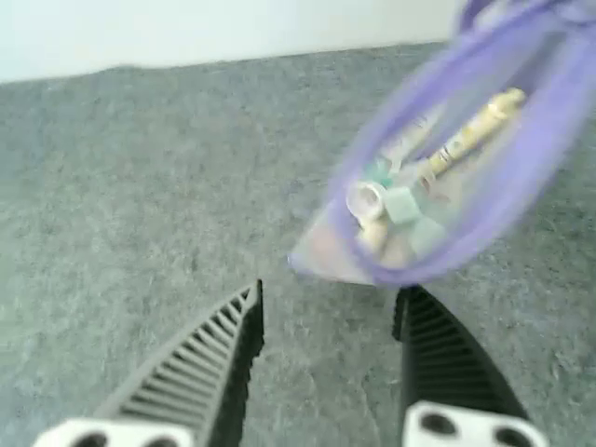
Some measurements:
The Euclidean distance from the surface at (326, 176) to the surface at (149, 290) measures 19.0 centimeters.
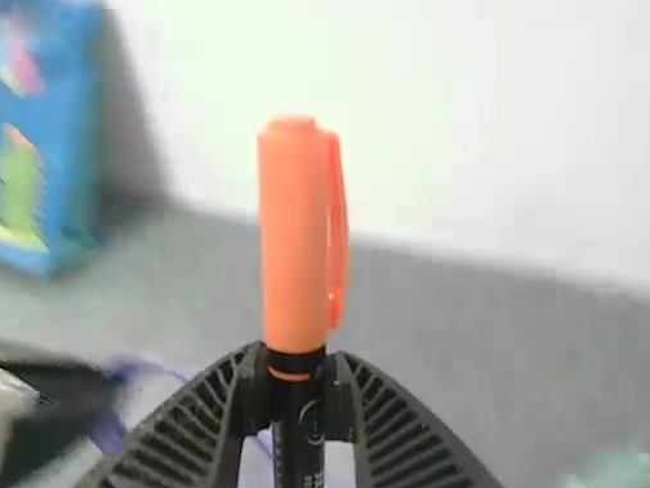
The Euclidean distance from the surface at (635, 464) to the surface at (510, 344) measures 13.1 centimeters.
